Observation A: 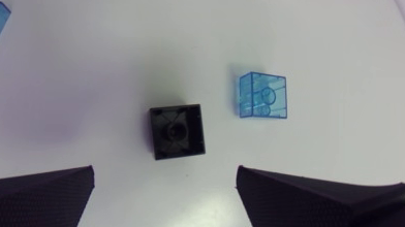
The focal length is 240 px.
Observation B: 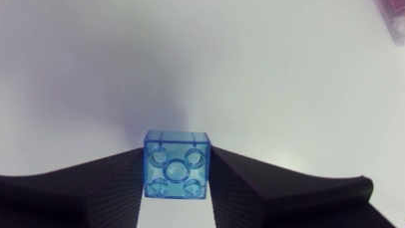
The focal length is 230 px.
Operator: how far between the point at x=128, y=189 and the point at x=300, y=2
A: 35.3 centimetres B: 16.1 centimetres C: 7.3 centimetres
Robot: B
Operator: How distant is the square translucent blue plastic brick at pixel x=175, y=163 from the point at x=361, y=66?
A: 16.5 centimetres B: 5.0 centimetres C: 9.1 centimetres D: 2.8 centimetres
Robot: A
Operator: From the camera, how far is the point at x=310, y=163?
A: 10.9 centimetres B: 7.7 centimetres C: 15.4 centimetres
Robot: C
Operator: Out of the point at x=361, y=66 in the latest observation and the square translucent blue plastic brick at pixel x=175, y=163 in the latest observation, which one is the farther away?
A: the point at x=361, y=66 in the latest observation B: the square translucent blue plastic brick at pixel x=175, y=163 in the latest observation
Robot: A
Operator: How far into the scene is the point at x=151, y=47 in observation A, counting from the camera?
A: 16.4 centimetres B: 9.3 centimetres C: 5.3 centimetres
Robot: A
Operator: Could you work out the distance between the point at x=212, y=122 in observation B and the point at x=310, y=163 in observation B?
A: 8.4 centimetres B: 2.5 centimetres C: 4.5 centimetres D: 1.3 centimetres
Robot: A
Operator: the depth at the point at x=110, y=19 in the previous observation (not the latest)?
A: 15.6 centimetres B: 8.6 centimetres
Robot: A
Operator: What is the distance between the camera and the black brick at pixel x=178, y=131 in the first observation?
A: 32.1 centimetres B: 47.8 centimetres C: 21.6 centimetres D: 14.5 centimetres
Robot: D
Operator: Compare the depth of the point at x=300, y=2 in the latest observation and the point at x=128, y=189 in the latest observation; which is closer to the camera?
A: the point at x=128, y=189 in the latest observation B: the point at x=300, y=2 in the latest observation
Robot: A
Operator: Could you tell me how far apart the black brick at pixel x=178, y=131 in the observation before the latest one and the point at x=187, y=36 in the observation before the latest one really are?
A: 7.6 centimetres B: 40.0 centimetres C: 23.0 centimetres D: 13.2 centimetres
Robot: A
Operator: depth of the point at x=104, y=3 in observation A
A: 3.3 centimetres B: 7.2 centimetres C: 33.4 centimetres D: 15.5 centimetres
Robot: D
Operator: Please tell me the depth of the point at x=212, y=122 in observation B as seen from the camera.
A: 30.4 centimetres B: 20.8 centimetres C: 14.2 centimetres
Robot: C
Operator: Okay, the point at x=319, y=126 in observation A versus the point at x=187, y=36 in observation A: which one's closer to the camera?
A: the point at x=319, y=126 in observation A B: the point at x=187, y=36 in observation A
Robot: B
